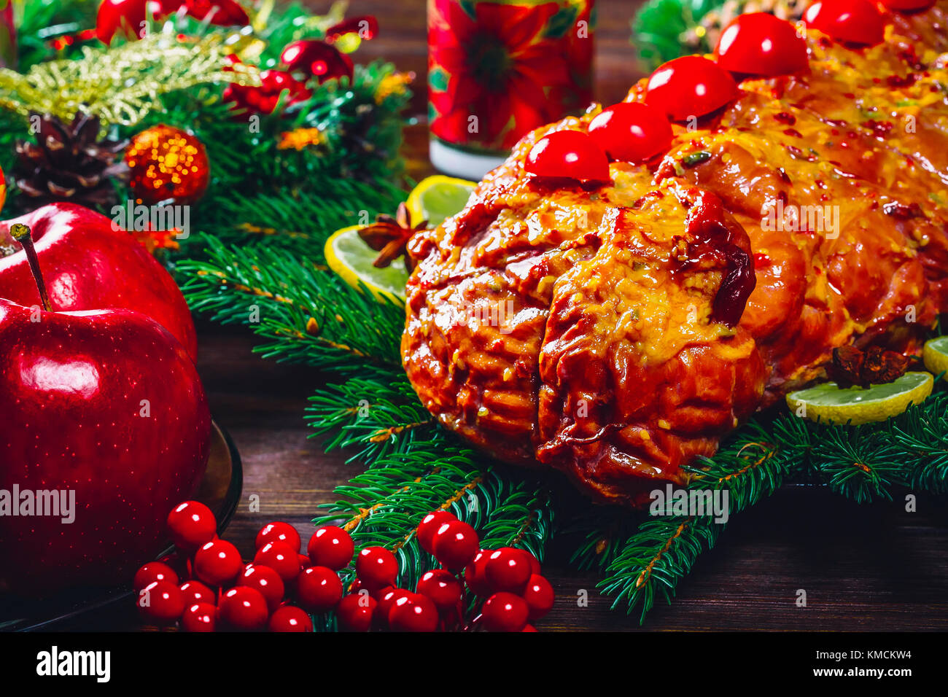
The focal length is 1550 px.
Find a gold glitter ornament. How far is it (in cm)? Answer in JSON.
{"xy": [167, 166], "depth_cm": 65.5}
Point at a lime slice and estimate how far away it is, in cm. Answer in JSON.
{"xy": [861, 399], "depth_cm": 52.4}
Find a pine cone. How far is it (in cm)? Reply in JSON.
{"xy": [69, 163], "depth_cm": 65.3}
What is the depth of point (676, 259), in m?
0.500
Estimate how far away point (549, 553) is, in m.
0.508
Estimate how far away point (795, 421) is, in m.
0.522
